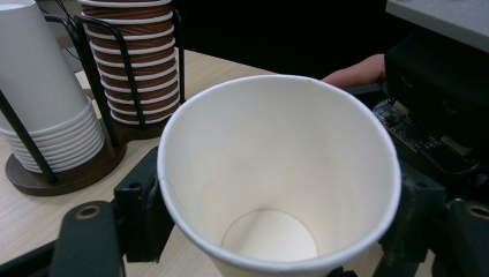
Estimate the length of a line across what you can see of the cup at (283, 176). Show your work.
True size ≈ 6.5 cm
Opposite edges: (158, 176), (399, 176)
Size in the image = 399 − 158 = 241 px
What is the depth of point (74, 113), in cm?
22.1
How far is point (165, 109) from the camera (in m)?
0.296
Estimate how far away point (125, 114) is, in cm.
28.7
